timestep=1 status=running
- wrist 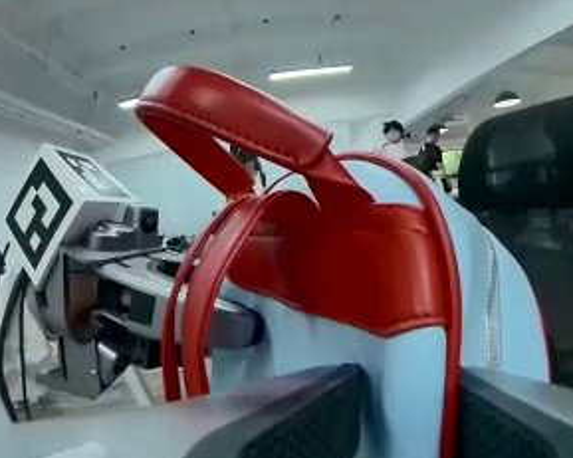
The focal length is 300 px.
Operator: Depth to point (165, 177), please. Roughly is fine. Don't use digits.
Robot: five hundred twenty-seven centimetres
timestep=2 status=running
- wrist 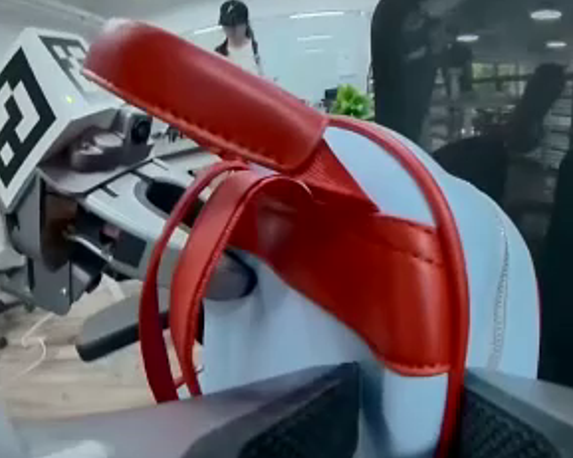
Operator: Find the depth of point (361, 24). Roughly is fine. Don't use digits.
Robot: four hundred fifteen centimetres
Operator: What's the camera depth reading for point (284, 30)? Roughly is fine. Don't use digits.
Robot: four hundred thirty-eight centimetres
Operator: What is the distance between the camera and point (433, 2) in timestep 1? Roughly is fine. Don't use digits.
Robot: three hundred nineteen centimetres
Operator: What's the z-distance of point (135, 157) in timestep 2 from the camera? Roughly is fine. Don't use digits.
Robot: twenty-four centimetres
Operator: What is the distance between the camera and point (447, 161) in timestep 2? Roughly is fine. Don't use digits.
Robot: thirty centimetres
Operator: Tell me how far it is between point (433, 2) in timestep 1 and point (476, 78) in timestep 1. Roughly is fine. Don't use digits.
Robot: one hundred forty-three centimetres
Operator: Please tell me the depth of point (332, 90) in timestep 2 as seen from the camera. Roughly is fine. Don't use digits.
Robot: four hundred fifty-seven centimetres
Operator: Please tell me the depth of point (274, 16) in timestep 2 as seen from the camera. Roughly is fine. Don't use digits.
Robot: four hundred thirty-one centimetres
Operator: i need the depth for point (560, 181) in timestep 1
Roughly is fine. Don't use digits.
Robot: thirty centimetres
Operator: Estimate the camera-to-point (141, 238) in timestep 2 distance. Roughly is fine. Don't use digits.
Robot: nineteen centimetres
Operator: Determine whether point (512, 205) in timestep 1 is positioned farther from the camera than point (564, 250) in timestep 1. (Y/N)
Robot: Y
